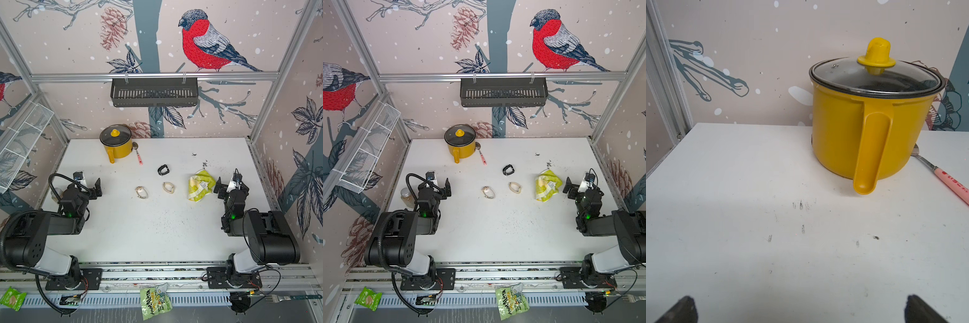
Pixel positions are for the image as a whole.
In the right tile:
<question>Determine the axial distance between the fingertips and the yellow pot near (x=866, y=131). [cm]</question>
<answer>15.8 centimetres</answer>
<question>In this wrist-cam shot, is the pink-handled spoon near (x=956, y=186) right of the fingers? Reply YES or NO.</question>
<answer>YES</answer>
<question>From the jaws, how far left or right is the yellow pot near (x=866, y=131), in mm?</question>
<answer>right: 71 millimetres</answer>
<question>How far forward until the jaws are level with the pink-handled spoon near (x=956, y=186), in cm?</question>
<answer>19.6 centimetres</answer>
